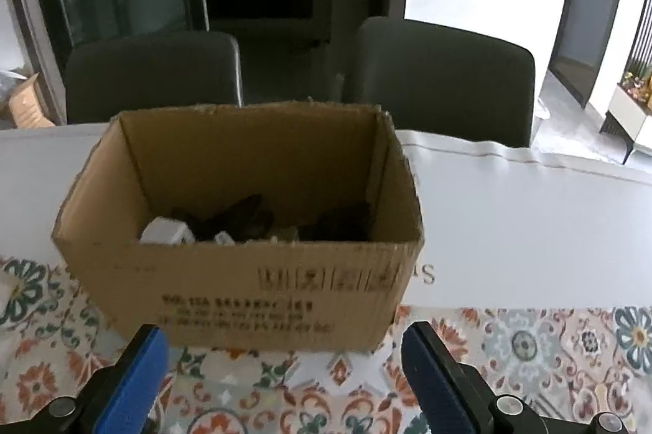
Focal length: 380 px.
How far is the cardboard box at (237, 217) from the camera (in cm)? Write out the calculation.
Physical span ≈ 19.7 cm
Endpoints: (237, 347), (238, 107)
Span in the image = √((238 - 237)² + (347 - 107)²) = 240 px
Depth = focal length × physical span / span in the image = 380 × 19.7 / 240 = 31.2 cm
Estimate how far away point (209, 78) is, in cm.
57.7
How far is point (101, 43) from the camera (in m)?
0.594
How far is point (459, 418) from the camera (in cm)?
7.2
